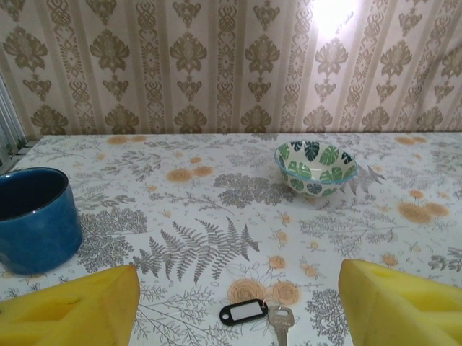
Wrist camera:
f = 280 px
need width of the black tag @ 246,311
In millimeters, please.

19

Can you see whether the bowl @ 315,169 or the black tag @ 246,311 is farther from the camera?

bowl

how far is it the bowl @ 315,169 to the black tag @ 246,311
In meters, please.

0.28

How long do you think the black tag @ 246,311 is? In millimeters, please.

47

